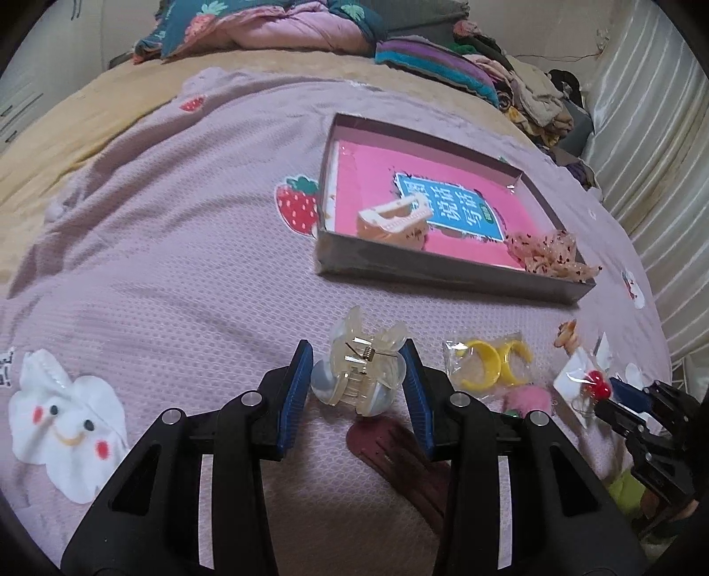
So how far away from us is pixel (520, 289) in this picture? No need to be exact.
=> 21 centimetres.
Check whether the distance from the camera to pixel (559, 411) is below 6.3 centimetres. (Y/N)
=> N.
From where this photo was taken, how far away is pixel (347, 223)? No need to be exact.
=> 23 centimetres.
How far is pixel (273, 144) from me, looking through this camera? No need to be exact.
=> 26 centimetres.
